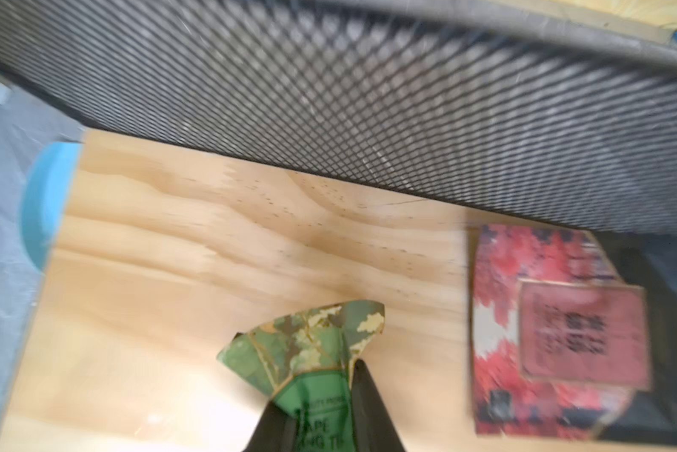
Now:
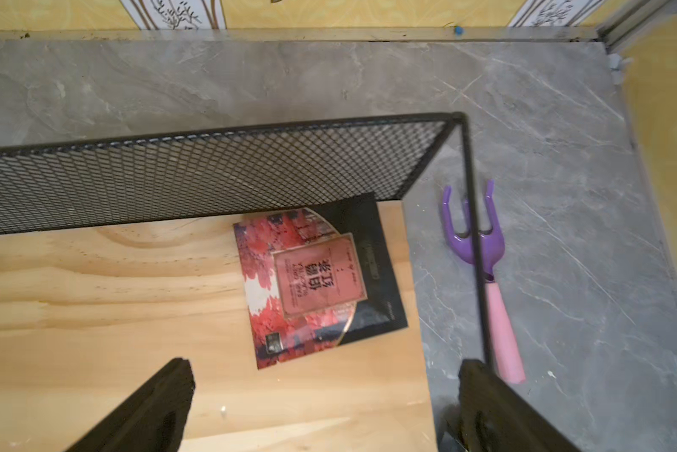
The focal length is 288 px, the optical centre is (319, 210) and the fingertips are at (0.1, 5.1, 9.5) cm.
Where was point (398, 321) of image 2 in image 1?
out of view
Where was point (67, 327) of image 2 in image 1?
[234, 291]
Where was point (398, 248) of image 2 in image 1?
out of view
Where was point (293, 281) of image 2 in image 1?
[542, 328]
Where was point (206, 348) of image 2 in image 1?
[404, 378]
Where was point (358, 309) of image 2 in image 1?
[634, 401]
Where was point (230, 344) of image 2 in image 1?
[439, 384]
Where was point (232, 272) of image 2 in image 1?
[455, 288]
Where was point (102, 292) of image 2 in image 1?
[285, 259]
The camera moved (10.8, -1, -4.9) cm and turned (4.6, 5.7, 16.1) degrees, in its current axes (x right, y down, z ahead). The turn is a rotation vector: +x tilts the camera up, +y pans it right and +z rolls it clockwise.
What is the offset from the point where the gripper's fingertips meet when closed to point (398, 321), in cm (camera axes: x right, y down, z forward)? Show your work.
Same point in image 1: out of view, so can't triangulate
Depth ≈ 17.6 cm
Right of the camera ≈ 4.8 cm
Down from the camera ≈ 6.3 cm
Offset = (right, down, depth) − fingertips = (4.8, 6.3, 17.6) − (0.1, 5.1, 9.5) = (4.7, 1.2, 8.1) cm
Between the fingers? no
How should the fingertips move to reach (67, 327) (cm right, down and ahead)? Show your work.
Same point in image 1: (234, 291)
Lens distortion: small
Without the rotation = (234, 291) rotated by (-4.6, -5.7, -16.1) degrees = (230, 345)
Shift in x = 230 − 67 = 163 px
Pixels from centre = 230 − 319 = -89 px
Depth = (focal length × move right − pixels from centre × move ahead) ÷ shift = (288 × 10.8 − (-89) × (-4.9)) ÷ 163 = (3110.4 − 436.1) ÷ 163 = 2674.3 ÷ 163 = 16.4 cm
Right of the camera ≈ -14.5 cm
Down from the camera ≈ 6.2 cm
Offset = (right, down, depth) − fingertips = (-14.5, 6.2, 16.4) − (0.1, 5.1, 9.5) = (-14.6, 1.1, 6.9) cm
Between the fingers? no
